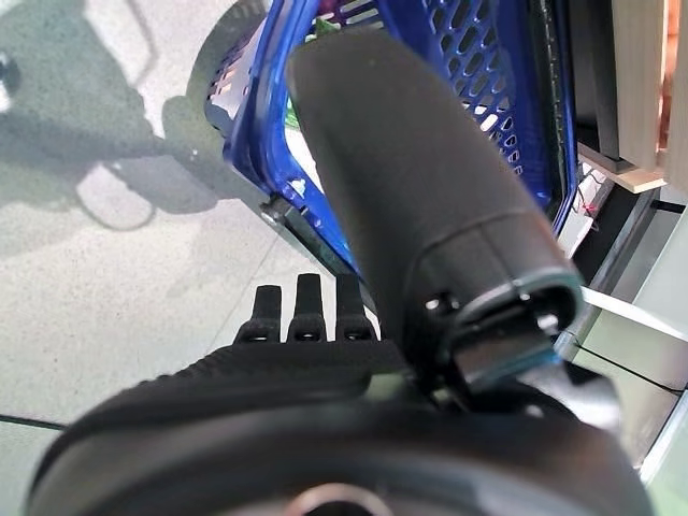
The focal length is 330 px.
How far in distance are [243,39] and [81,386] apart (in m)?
0.518

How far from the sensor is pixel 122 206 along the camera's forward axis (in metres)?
0.411

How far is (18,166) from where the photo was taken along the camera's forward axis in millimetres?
344

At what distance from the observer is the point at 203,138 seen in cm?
43.4

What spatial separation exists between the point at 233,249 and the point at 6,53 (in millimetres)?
320

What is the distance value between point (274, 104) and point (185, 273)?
0.400 meters

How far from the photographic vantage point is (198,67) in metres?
0.402

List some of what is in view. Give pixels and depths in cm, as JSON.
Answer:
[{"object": "basket wall", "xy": [483, 66], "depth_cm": 35.3}]

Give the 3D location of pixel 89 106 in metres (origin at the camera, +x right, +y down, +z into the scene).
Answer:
(-0.279, -0.158, 0.360)

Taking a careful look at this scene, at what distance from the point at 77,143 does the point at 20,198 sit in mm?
85

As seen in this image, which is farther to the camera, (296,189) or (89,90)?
(89,90)

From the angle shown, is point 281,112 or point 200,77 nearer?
point 281,112

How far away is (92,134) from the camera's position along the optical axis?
370mm

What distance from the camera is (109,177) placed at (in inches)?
15.48

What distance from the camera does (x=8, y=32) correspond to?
304 millimetres

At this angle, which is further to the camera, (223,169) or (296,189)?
(223,169)

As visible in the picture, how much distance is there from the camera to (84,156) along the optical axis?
0.373m

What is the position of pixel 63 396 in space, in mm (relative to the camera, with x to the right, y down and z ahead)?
(-388, 205, 450)
